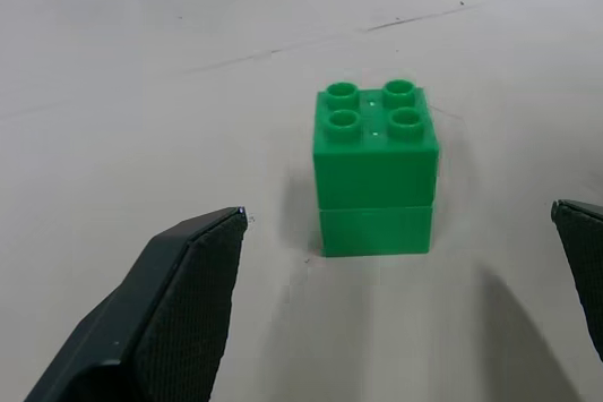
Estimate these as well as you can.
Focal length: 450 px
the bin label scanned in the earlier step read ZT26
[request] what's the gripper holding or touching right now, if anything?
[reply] nothing
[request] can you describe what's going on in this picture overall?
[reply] a green toy brick stack with four round studs on top stands on a pale, slightly marked surface. two dark gripper fingers with textured inner sides come in from the left and right edges, with the stack sitting between them. there are some soft shadows on the surface too.
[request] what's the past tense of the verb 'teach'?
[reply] taught
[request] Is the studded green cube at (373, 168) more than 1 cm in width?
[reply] yes
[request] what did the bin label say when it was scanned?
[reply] ZT26
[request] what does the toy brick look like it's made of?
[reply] plastic
